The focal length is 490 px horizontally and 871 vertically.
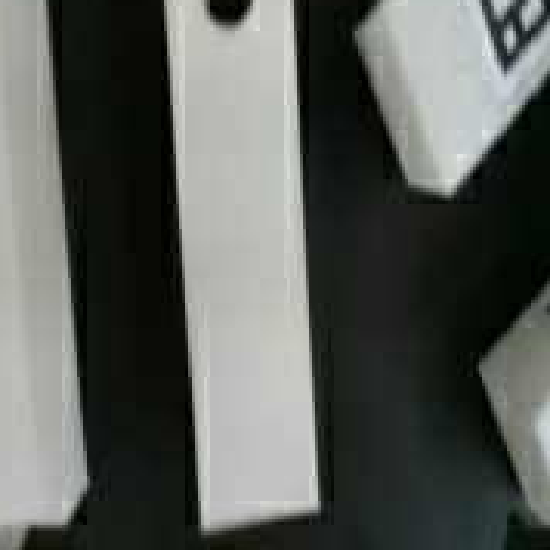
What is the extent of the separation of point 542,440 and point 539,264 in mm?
36

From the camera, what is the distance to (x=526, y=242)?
150 millimetres

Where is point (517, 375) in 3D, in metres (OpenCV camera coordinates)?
(0.069, 0.016, 0.140)

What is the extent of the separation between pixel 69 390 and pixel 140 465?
0.081 feet

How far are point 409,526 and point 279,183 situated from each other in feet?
0.259

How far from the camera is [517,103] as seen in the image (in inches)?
4.68

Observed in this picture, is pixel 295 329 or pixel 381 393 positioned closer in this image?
pixel 295 329

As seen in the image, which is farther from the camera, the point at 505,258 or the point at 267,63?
the point at 505,258

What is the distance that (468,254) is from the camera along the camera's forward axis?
150 millimetres

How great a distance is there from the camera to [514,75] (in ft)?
0.389

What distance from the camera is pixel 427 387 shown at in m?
0.152

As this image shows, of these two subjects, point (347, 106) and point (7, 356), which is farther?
point (347, 106)

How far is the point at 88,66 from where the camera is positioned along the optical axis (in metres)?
0.145

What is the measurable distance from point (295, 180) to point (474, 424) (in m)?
0.077

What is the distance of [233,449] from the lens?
0.393 ft

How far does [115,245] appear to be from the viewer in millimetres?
147

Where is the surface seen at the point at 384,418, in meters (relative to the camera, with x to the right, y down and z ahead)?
(0.034, 0.025, 0.152)

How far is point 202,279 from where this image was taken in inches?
4.65

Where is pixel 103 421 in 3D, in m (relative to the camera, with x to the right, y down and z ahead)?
(-0.053, 0.026, 0.149)

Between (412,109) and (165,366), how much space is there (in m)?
0.083

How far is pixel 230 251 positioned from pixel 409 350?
0.064 metres
